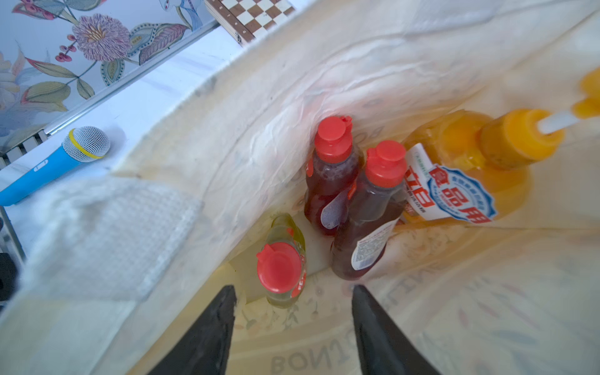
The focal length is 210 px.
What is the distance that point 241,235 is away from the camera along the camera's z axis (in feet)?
0.422

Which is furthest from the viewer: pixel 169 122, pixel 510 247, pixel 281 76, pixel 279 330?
pixel 279 330

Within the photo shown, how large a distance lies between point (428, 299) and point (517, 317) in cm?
5.6

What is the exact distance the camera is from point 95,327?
6.8cm

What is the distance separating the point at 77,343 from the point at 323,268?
27.6cm

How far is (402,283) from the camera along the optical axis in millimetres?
222

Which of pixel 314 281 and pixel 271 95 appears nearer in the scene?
pixel 271 95

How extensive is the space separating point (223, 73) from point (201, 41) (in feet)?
1.530

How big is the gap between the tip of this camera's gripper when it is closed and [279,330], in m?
0.202

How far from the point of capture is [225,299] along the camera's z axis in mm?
83

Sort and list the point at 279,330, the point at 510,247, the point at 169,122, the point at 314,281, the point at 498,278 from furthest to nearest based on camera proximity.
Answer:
the point at 314,281 → the point at 279,330 → the point at 510,247 → the point at 498,278 → the point at 169,122

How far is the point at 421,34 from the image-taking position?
107 millimetres

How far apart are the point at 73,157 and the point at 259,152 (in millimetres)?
390

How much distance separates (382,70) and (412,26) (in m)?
0.025

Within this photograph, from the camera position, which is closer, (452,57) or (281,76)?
(281,76)

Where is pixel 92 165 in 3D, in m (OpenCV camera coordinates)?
(-0.341, -0.021, 0.356)

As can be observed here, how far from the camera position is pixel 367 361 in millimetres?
80

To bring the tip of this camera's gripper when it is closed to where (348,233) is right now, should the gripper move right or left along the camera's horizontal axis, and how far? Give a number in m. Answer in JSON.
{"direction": "right", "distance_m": 0.054}

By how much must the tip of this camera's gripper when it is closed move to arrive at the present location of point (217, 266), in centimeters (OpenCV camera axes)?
(-4.3, -0.5, 2.4)

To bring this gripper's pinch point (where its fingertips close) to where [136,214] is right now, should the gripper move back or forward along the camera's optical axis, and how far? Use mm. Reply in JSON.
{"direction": "back", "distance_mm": 31}

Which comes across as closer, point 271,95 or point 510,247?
point 271,95

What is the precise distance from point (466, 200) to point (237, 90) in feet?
0.600

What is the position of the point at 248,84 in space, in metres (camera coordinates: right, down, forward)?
(-0.016, -0.032, 0.076)

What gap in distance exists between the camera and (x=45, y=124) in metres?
0.413

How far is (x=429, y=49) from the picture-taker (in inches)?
4.56

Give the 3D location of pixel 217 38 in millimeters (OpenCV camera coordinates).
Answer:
(-157, -274, 437)

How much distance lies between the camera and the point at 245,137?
90 mm
